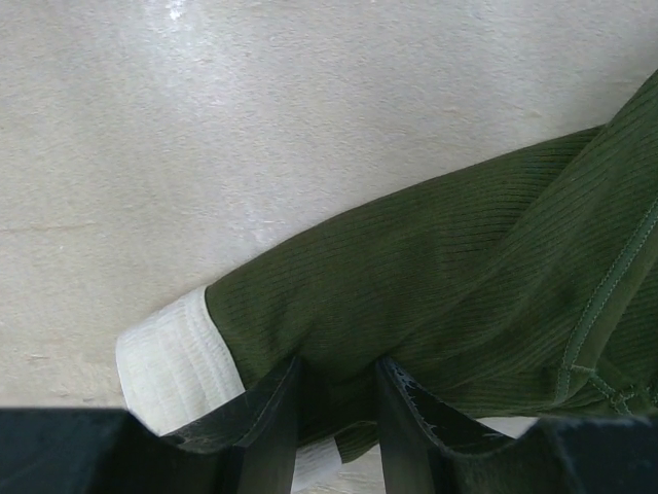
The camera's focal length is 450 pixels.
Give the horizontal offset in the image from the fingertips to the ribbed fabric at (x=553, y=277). For the ribbed fabric at (x=553, y=277): 6.6 cm right.
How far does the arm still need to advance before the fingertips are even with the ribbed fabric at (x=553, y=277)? Around 0.8 cm to go.
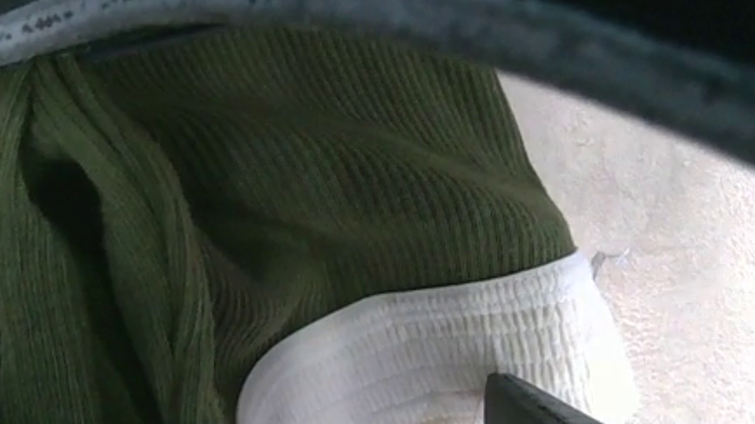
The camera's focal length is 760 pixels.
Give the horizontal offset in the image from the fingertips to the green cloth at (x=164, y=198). For the green cloth at (x=164, y=198): 1.6 cm left.
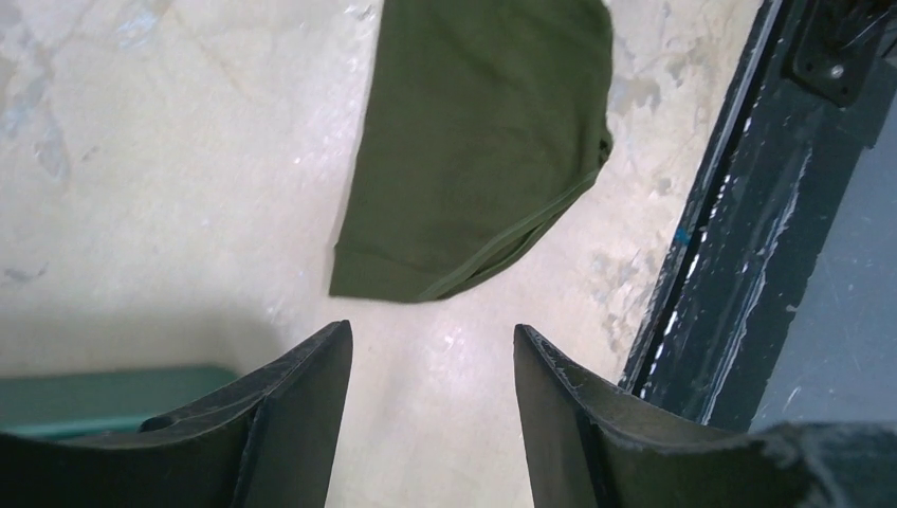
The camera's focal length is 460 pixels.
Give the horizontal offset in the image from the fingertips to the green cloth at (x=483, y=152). For the green cloth: 2.5 cm right.
